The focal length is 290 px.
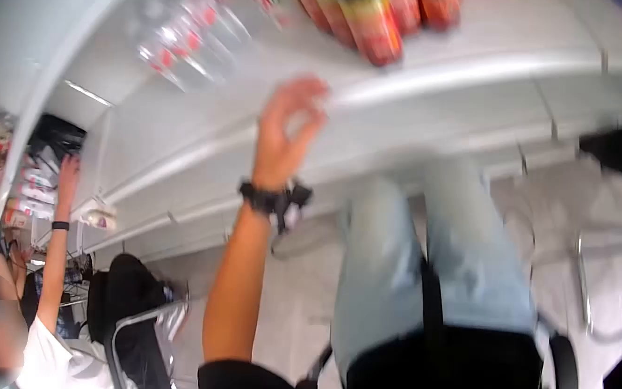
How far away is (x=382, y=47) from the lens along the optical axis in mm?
319

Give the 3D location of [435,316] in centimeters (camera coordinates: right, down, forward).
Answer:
(18.9, 18.9, 38.7)

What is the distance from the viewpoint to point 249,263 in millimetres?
357

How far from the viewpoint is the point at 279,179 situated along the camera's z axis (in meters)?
0.346

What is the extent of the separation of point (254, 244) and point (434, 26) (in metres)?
0.404

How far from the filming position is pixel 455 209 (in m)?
0.478

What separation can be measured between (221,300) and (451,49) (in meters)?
0.483

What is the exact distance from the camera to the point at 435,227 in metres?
0.516

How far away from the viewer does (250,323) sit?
37.2 centimetres

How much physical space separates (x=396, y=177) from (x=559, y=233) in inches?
32.37

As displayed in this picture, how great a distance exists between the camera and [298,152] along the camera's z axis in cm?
33.1

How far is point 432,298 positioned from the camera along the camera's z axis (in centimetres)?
41.3

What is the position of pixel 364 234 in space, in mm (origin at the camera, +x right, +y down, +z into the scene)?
(104, 80, 554)

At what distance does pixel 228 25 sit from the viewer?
47.0cm

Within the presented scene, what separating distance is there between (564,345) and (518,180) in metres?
0.719

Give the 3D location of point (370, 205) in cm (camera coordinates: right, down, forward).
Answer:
(12.1, 2.3, 57.8)
